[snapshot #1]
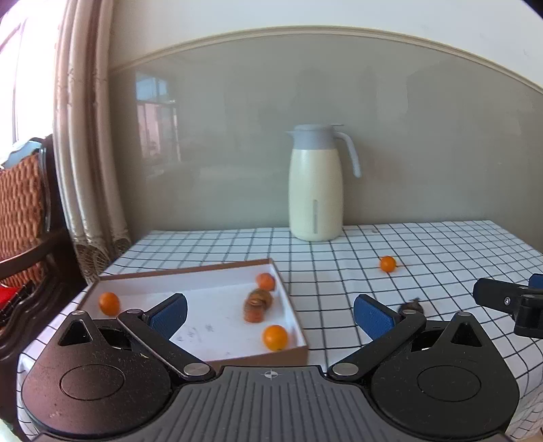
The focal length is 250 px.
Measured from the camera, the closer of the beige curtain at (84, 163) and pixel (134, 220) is the beige curtain at (84, 163).
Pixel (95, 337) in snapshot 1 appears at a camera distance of 6.5cm.
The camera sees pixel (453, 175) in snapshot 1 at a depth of 61.3cm.
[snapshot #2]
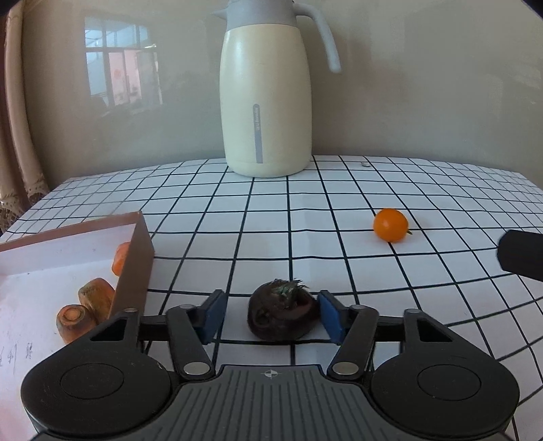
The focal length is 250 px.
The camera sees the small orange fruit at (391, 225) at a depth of 20.8cm.
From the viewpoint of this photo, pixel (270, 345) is 14.4cm away.
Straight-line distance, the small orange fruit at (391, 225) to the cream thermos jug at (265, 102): 20.8cm.
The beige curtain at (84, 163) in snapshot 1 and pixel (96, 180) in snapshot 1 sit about 6.6cm from each other.
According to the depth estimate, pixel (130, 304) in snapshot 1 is 38.3cm from the camera.
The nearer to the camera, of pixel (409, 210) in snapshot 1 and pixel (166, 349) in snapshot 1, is pixel (166, 349) in snapshot 1.
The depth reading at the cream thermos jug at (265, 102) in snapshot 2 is 28.5cm.
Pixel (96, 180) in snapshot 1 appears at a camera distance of 60.6cm.
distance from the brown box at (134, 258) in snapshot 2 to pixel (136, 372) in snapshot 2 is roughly 12.8cm
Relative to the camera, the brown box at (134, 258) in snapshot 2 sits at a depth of 16.4cm.
